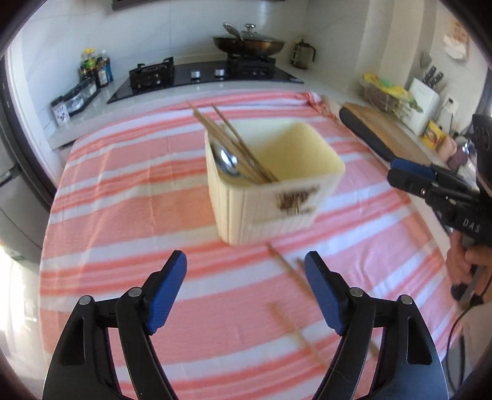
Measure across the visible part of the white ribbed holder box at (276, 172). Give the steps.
True size ≈ 17.3 cm
Opposite edges: (271, 118), (282, 234)
Size in pixels = sqrt((282 - 271)^2 + (234 - 118)^2) = 117 px
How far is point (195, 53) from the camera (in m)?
0.782
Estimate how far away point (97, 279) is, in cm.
20.8
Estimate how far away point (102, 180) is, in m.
0.325
